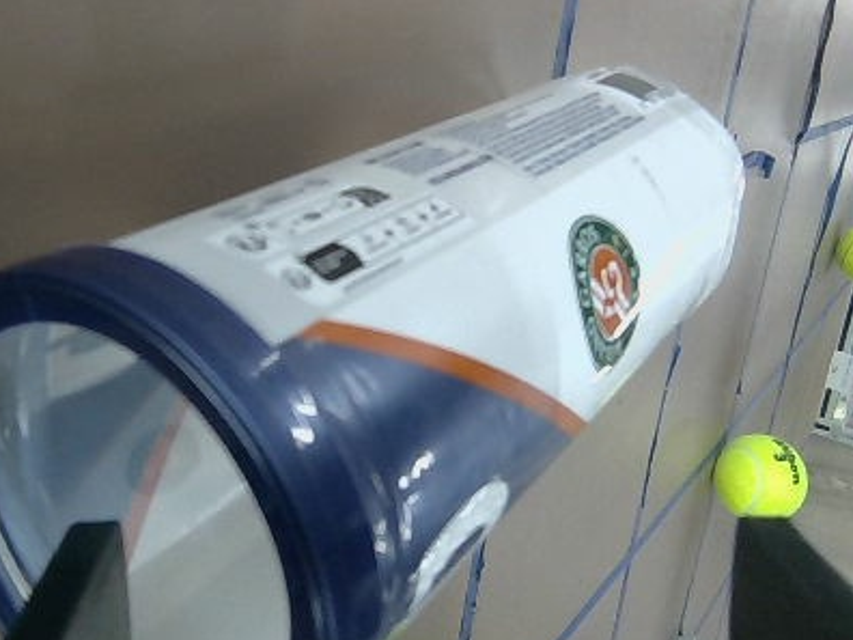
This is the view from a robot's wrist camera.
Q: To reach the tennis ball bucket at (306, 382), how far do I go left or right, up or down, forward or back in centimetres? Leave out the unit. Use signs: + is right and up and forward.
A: (-1.7, +3.3, -2.9)
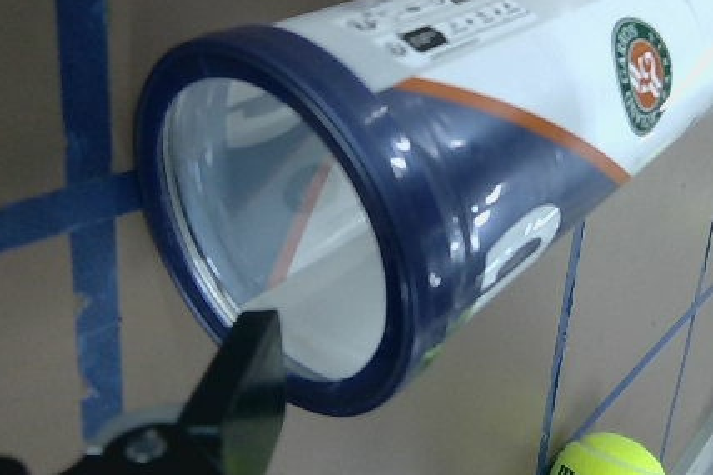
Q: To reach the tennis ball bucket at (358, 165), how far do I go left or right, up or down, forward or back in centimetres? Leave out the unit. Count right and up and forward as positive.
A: (-2.7, +3.8, -2.7)
